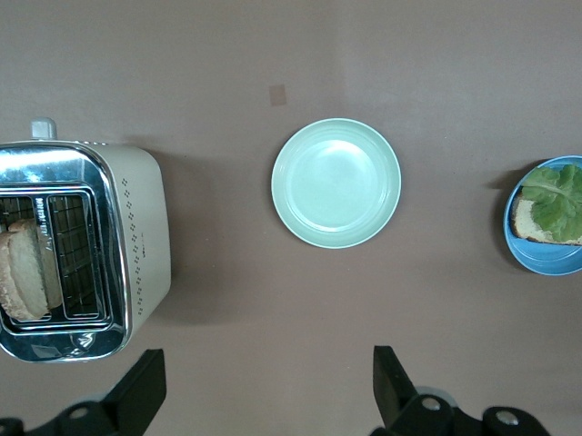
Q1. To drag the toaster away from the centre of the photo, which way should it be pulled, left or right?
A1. left

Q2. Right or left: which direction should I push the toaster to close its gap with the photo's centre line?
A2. right

